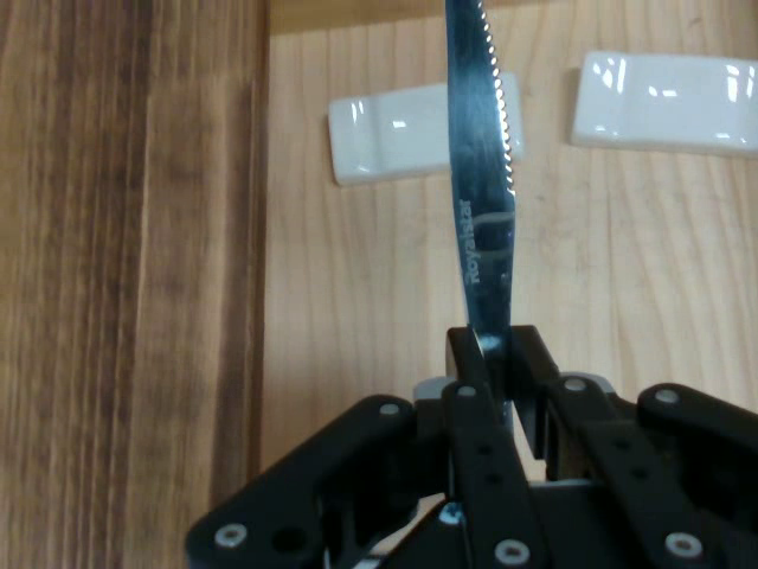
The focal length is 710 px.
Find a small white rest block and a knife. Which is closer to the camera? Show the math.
Small white rest block: at (688, 103), depth ~ 35.1 cm
Knife: at (477, 117), depth ~ 18.0 cm
Compare the depths: 18.0 < 35.1
Answer: knife
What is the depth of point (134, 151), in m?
0.304
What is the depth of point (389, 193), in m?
0.387
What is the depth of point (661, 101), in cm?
35.3
